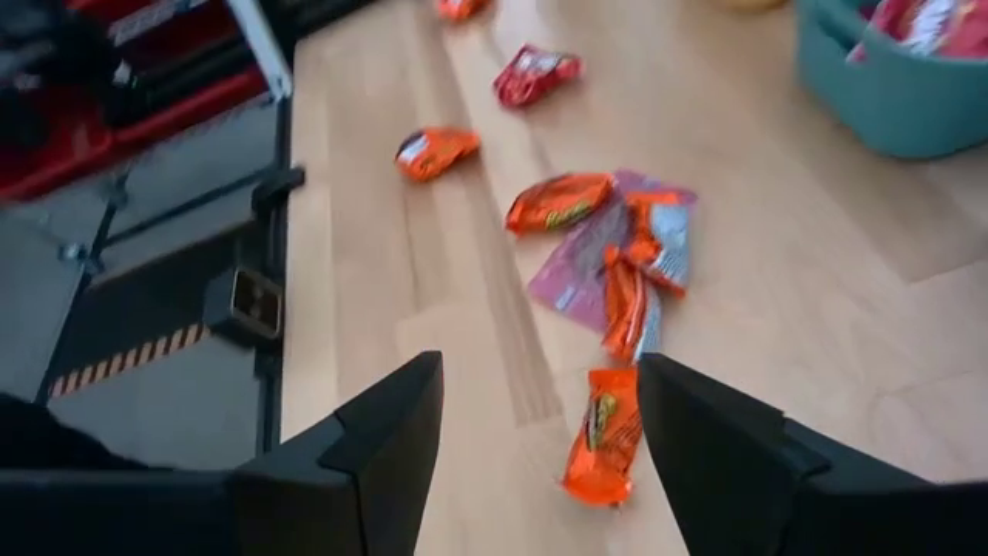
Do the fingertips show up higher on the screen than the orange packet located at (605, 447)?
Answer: yes
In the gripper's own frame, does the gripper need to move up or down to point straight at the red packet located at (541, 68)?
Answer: up
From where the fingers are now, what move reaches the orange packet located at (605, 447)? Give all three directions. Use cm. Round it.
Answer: 4 centimeters to the right, then 10 centimeters down, then 10 centimeters forward
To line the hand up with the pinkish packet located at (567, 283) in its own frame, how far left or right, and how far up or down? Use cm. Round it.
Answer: 3 centimeters to the right, then 6 centimeters down
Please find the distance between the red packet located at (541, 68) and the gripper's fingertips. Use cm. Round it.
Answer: 36 centimeters
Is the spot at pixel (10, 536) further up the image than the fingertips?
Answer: no
